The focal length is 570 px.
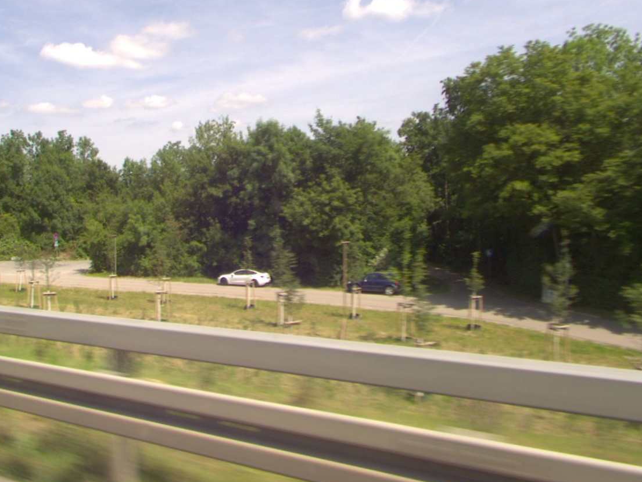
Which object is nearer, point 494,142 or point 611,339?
point 611,339

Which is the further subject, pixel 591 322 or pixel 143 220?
pixel 143 220

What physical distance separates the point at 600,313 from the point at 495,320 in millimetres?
6497

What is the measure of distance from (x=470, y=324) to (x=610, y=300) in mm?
9932

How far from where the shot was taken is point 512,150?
39074 millimetres

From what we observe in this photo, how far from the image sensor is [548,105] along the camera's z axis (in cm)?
3961

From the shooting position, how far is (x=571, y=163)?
132 feet

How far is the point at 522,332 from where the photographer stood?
33769 mm

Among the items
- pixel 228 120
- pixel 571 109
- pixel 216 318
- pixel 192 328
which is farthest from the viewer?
pixel 228 120

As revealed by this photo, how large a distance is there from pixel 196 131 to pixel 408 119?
28.5 metres

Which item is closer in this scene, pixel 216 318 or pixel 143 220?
pixel 216 318

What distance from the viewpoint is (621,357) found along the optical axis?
29846 mm

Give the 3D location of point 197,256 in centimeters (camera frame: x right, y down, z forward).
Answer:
(-1193, 143, 5370)

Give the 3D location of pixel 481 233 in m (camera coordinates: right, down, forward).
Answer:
(14.56, -0.71, 56.09)

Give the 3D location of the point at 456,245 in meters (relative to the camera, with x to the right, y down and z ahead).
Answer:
(14.64, 0.41, 66.59)

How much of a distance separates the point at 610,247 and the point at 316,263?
2099cm

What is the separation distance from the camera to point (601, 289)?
38678 mm

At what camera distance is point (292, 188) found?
165 ft

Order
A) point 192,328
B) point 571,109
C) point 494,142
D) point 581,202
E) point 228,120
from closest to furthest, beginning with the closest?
point 192,328, point 581,202, point 571,109, point 494,142, point 228,120

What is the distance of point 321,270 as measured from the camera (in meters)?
48.4

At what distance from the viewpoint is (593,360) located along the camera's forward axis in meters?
26.6

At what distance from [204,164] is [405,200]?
19.0 m

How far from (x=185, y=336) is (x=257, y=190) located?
23.8m
